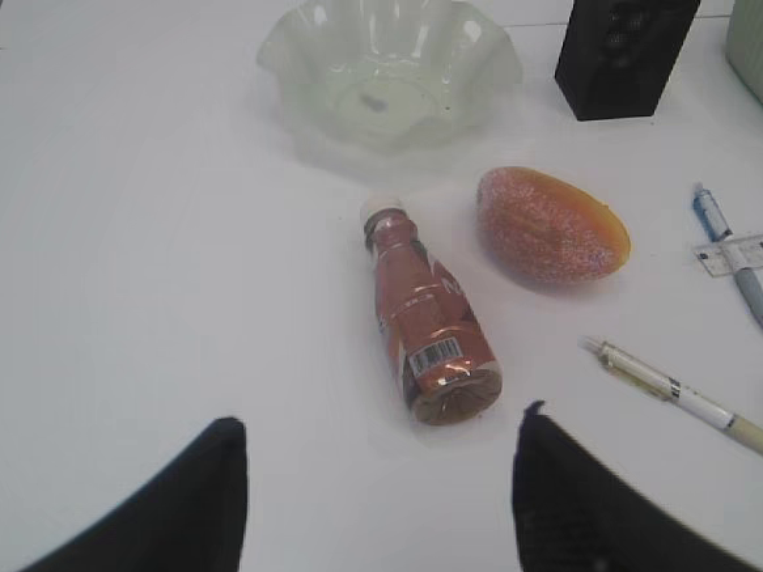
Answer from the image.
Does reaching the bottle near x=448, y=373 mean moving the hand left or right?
Right.
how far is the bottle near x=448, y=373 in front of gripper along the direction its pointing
Approx. 20.6 centimeters.
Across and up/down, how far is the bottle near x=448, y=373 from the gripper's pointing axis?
Right 3.9 centimeters and down 9.2 centimeters.
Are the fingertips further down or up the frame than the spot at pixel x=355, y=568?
Up.
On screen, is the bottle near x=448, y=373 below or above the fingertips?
Above.
